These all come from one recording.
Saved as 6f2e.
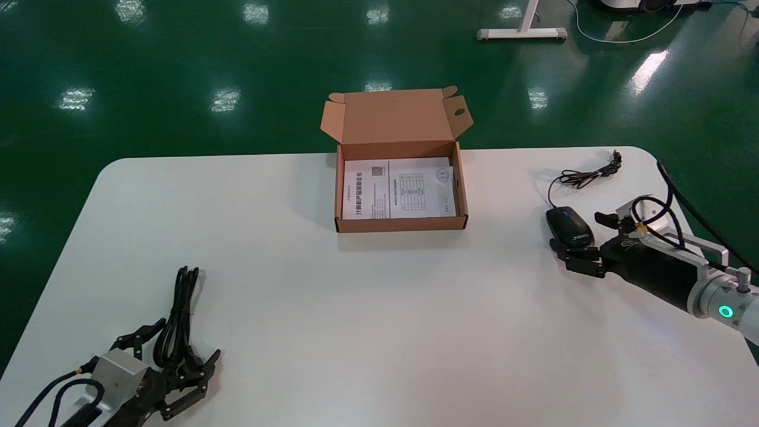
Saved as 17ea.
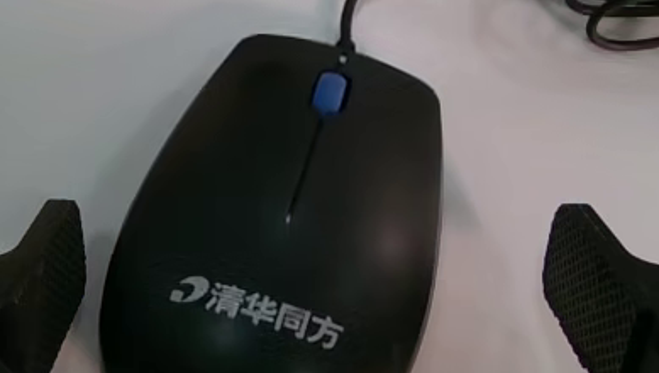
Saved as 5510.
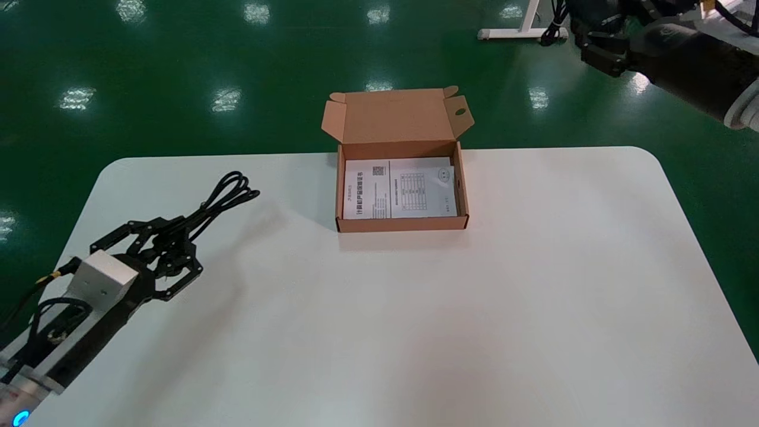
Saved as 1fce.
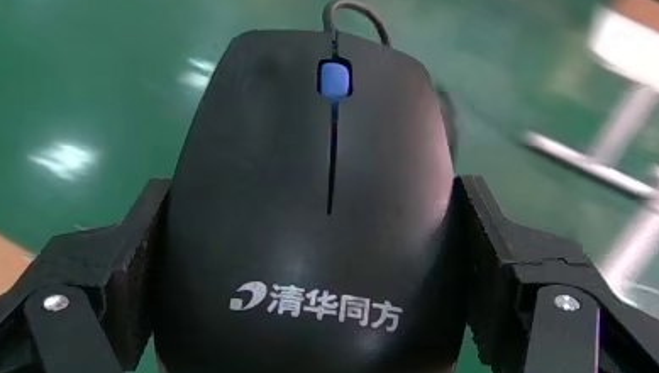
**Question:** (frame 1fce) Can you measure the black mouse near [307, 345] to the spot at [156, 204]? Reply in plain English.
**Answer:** Approximately 45 millimeters.

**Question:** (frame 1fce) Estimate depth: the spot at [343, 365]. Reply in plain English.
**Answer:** That's 120 millimeters.

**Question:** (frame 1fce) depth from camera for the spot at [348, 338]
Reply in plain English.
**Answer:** 121 millimeters from the camera.

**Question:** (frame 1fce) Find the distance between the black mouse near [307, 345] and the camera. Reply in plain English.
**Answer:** 120 millimeters or so.

